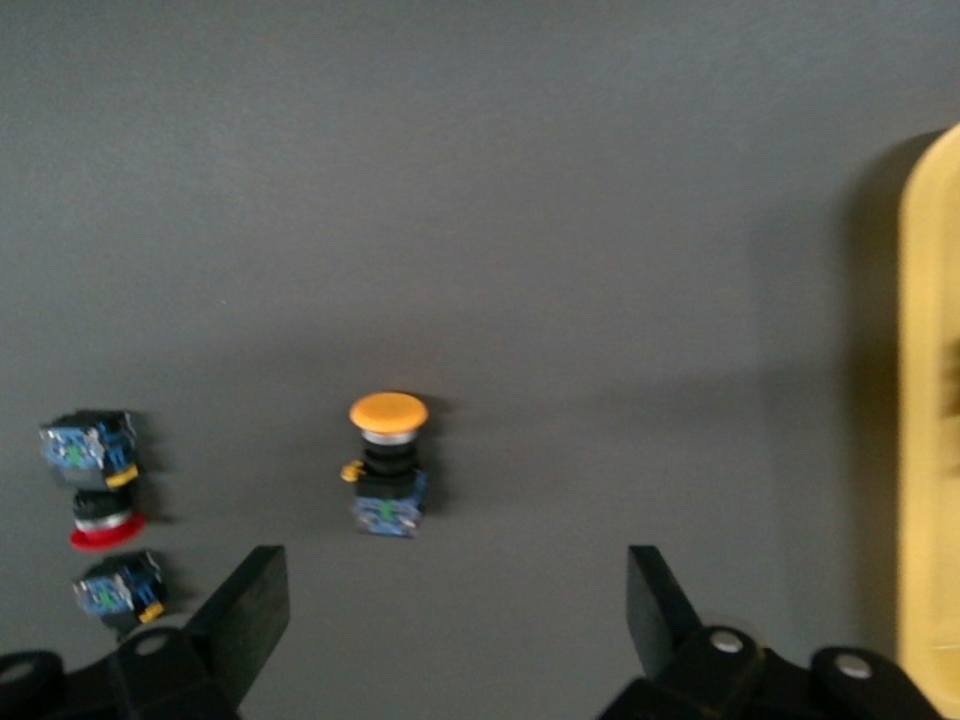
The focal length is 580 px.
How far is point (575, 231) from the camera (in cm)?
29.0
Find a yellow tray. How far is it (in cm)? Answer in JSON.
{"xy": [927, 611], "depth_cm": 30.9}
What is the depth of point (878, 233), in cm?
27.6
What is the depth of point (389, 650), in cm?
38.6
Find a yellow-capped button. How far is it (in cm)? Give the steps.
Pixel: (384, 413)
Edges: (350, 413), (428, 413)
Size in the image = 428 - 350 = 78 px
Physical size ~ 4.1 cm
Depth = focal length * physical size / size in the image = 580 * 4.1 / 78 = 30.5 cm
